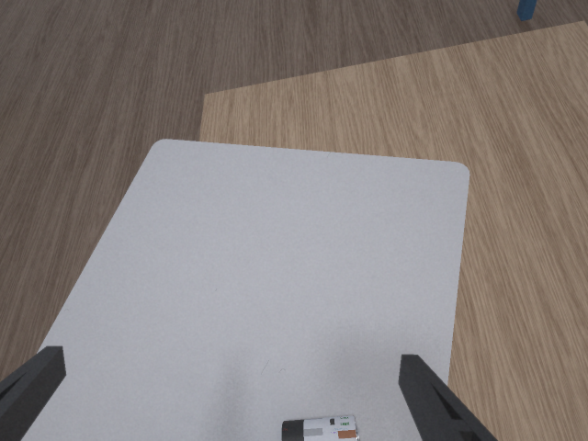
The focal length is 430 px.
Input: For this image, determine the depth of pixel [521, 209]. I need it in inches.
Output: 18.5 inches
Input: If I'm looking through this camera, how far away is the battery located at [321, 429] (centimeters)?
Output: 35.7 centimeters
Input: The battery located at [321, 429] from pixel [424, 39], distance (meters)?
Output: 1.666 meters
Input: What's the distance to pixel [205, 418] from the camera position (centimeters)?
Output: 40.7 centimeters
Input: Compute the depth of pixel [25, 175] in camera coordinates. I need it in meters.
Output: 1.722 meters
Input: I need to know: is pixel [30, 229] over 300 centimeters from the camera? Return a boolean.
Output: False
